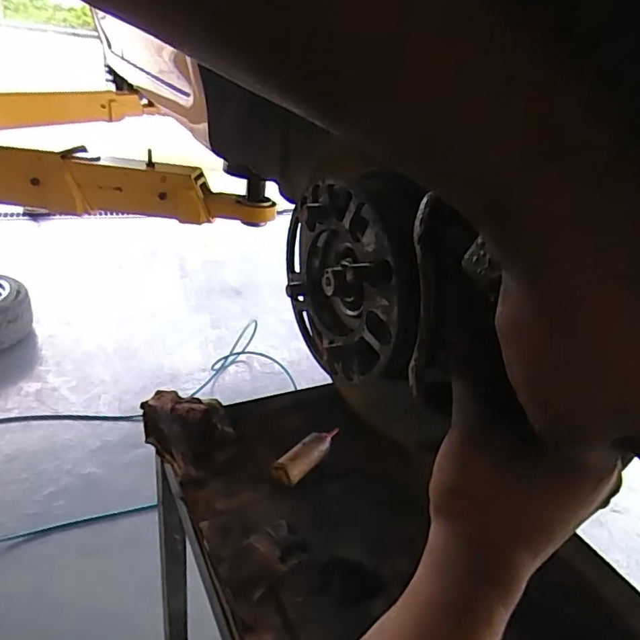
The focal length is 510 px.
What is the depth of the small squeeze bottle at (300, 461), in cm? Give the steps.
Endpoints: (275, 479), (338, 430)
Real size ≈ 12.5 cm
Apparent size = √((338 - 275)² + (479 - 430)²) = 80 px
Distance = focal length × real size / apparent size = 510 × 12.5 / 80 = 79.7 cm
